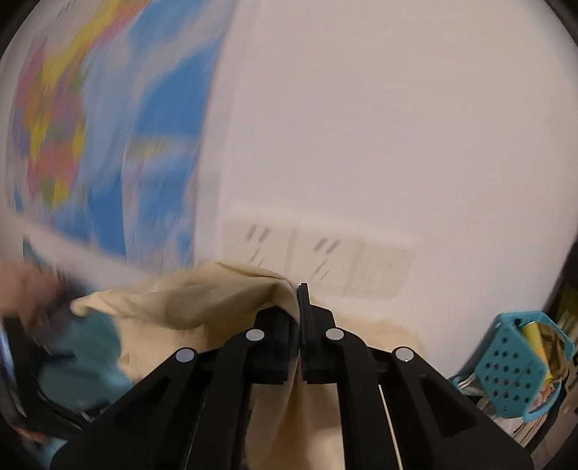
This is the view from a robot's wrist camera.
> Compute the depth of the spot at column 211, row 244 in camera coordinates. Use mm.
305 mm
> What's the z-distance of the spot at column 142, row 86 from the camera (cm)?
21.8 cm
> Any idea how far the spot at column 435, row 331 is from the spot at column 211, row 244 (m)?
0.431 m
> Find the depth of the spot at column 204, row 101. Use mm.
232 mm
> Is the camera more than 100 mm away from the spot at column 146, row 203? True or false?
true
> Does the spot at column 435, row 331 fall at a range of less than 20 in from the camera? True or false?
true
